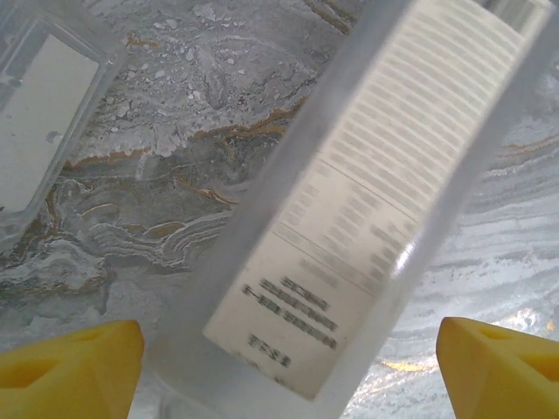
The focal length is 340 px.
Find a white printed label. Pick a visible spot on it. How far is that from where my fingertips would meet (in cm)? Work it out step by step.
Where the fingertips would meet: at (288, 338), depth ~ 9.3 cm
White printed label: at (301, 297), depth ~ 8.8 cm
Ahead = object depth - fingertip depth = 8.8 - 9.3 = -0.5 cm
Right of the fingertips ~ 0.3 cm
Down from the fingertips ~ -1.3 cm
Total distance = sqrt(ahead**2 + right**2 + down**2) = sqrt((-0.5)**2 + 0.3**2 + (-1.3)**2) = 1.4 cm
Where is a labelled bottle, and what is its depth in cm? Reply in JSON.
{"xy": [284, 319], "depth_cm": 8.8}
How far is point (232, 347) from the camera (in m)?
0.089
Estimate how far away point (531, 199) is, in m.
0.146
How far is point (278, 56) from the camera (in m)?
0.151
